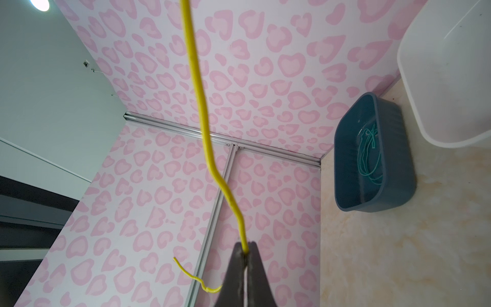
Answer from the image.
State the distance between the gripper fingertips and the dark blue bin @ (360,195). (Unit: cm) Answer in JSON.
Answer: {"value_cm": 44}
